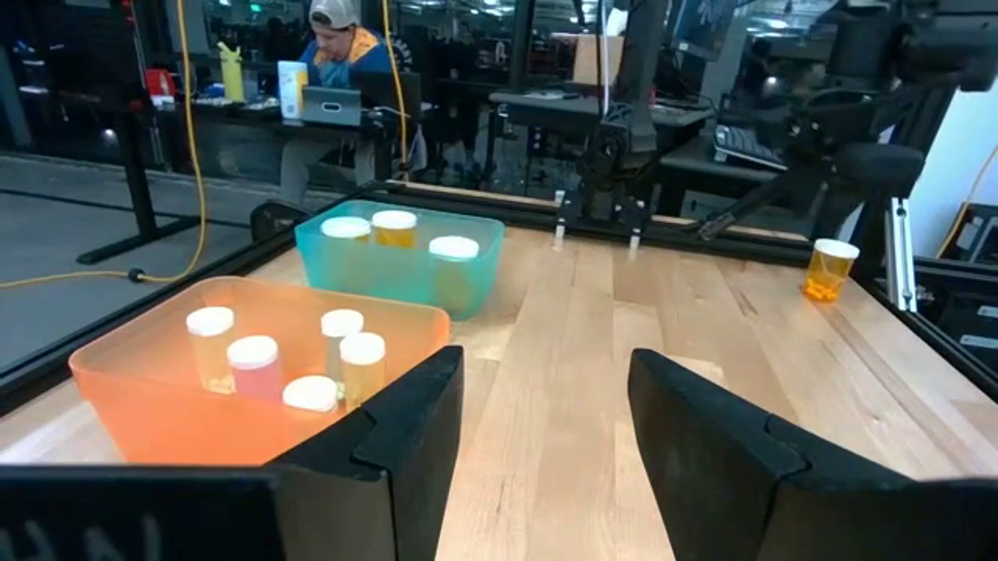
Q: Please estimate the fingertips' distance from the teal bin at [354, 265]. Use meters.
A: About 0.394 meters straight-line.
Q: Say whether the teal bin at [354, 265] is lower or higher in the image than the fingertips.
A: In the image, the teal bin at [354, 265] appears higher than the fingertips.
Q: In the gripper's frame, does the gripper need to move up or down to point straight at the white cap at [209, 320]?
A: For pointing at the white cap at [209, 320], the required vertical shift in gripper coordinates is down.
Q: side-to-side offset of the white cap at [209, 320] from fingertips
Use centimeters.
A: I'd say 19.9 centimeters to the left.
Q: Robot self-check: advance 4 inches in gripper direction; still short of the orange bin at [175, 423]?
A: yep
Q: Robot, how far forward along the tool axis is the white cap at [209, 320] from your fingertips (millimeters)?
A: 196 millimeters.
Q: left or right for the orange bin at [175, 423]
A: Going by the photo, left.
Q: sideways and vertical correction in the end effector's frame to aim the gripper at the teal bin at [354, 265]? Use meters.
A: To center the teal bin at [354, 265] on the tool axis, the gripper moves 0.151 meters to the left and 0.088 meters down.
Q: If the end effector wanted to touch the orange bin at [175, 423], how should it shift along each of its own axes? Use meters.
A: Shift 0.184 meters to the left, 0.103 meters down and 0.127 meters forward.
